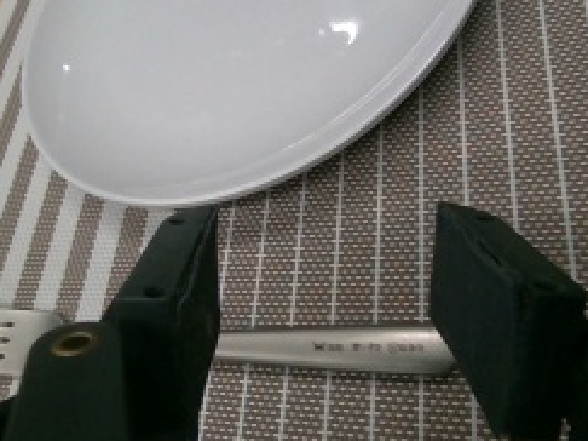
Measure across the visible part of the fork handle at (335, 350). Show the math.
Actual size ≈ 1.1 cm
Edges: (335, 328), (335, 369)
Apparent size = 369 - 328 = 41 px
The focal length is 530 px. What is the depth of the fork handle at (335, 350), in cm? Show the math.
Depth = focal length × actual size / apparent size = 530 × 1.1 / 41 = 14.2 cm
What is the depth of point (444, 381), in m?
0.138
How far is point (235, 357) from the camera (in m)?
0.159
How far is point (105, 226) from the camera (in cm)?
20.3
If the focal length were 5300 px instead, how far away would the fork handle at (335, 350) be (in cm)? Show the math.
Depth = focal length × actual size / apparent size = 5300 × 1.1 / 41 = 142.2 cm
